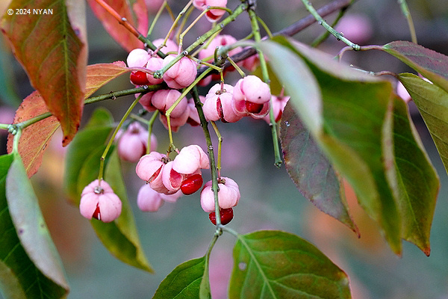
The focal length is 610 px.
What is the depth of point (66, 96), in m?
0.147
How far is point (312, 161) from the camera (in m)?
0.158
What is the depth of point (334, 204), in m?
0.152
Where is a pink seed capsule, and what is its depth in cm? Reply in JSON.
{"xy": [99, 202], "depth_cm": 18.4}
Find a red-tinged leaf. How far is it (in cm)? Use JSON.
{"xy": [311, 168], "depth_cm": 15.7}
